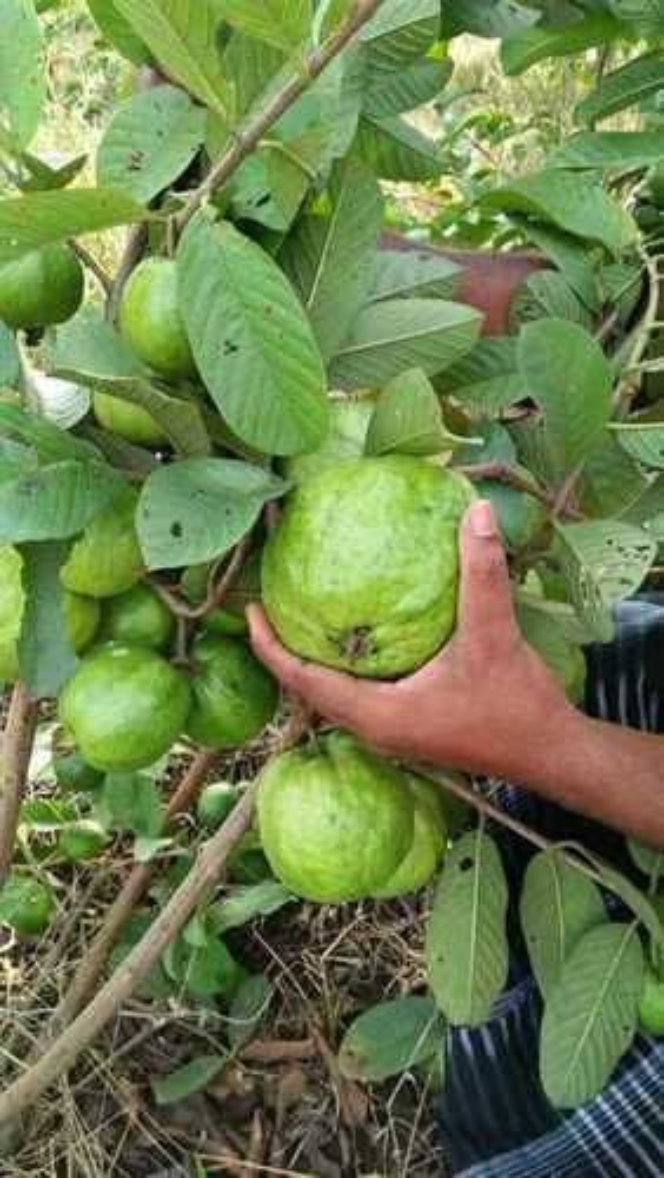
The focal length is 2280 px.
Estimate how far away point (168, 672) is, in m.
1.116
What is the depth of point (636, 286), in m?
1.225
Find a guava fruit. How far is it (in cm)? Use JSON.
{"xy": [368, 564], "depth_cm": 101.5}
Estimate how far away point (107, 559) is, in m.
1.078
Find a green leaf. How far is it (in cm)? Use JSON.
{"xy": [250, 340], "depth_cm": 95.2}
